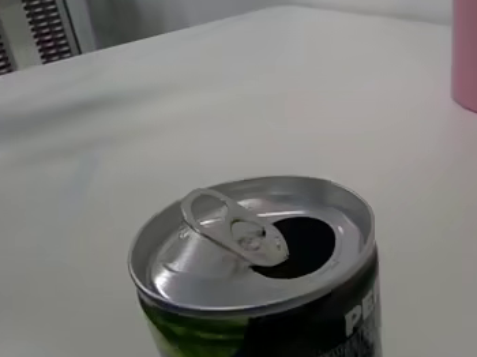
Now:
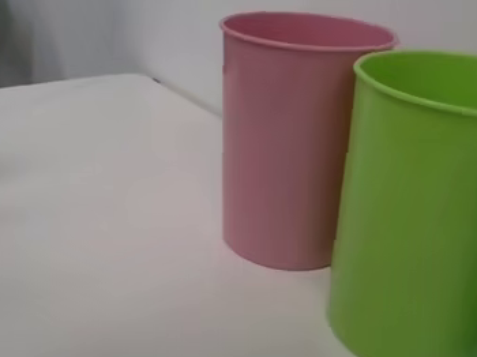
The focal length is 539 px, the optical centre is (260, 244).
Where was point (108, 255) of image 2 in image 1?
[311, 136]
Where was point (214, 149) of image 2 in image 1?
[396, 41]
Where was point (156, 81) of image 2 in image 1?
[302, 7]
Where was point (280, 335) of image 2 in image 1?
out of view
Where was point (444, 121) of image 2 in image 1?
out of view
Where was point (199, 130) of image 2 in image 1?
[370, 31]
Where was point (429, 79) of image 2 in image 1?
out of view
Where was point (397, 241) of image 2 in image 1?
out of view
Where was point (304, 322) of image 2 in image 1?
out of view
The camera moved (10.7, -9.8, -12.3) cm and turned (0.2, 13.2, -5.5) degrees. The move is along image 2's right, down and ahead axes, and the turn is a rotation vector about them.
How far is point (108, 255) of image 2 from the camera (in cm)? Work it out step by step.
Match in image 1: (311, 136)
Lens distortion: small
Corrected for the turn = (311, 136) rotated by (-0.2, -13.2, 5.5) degrees = (197, 137)
Parallax in y = 137 - 255 = -118 px
Pixels from centre = 137 - 244 = -107 px
Depth = (focal length * move down - pixels from centre * move ahead) / parallax = (539 * (-9.8) - (-107) * (-12.3)) / (-118) = (-5282.2 - 1316.1) / (-118) = -6598.3 / (-118) = 55.9 cm
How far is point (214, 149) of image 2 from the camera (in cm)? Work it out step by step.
Match in image 1: (396, 41)
Lens distortion: small
Corrected for the turn = (396, 41) rotated by (-0.2, -13.2, 5.5) degrees = (287, 58)
Parallax in y = 58 - 149 = -91 px
Pixels from centre = 58 - 244 = -186 px
Depth = (focal length * move down - pixels from centre * move ahead) / parallax = (539 * (-9.8) - (-186) * (-12.3)) / (-91) = (-5282.2 - 2287.8) / (-91) = -7570 / (-91) = 83.2 cm
